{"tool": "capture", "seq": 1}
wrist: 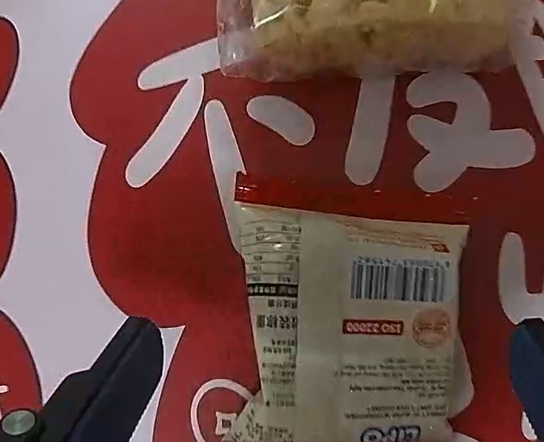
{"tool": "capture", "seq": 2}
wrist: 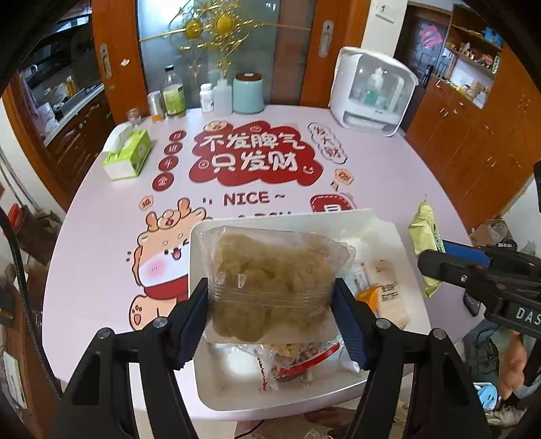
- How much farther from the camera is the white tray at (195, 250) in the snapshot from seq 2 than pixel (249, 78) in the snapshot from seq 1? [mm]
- 112 millimeters.
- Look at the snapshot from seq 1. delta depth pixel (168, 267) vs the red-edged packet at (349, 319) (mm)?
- 31 millimeters.
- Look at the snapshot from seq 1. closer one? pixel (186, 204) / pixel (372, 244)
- Pixel (372, 244).
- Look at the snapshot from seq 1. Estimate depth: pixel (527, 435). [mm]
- 128 millimeters.
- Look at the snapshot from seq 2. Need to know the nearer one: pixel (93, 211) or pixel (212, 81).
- Pixel (93, 211).
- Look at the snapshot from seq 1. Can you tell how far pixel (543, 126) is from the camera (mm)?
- 144 millimeters.
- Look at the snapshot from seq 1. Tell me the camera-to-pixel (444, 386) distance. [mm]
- 124 millimeters.
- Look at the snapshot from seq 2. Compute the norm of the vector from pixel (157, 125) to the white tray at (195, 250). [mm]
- 576 millimeters.
